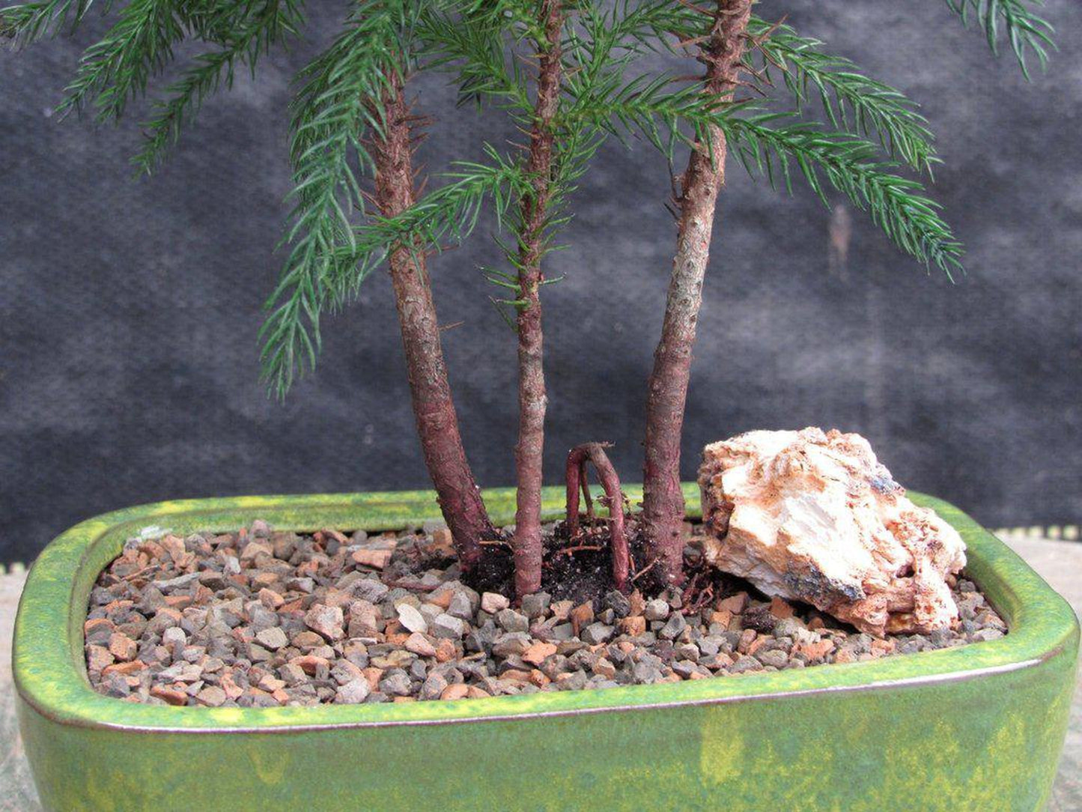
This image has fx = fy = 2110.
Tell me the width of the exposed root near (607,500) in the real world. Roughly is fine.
1 centimetre
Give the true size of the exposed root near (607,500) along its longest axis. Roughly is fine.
3 centimetres
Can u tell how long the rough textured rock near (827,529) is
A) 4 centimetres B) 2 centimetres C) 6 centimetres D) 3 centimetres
C)
